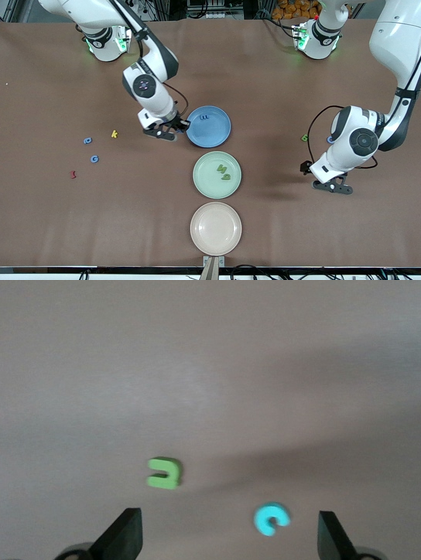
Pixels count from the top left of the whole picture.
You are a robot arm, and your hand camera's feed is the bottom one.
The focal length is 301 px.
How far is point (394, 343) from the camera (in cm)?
23.1
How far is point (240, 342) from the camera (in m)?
0.236
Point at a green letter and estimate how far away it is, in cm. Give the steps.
Location: (166, 476)
Edges: (163, 487), (164, 457)
Size in the image = √((164 - 163)² + (487 - 457)²) = 30 px
Physical size ≈ 2.5 cm
Depth = focal length × physical size / size in the image = 301 × 2.5 / 30 = 25.1 cm
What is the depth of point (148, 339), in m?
0.240
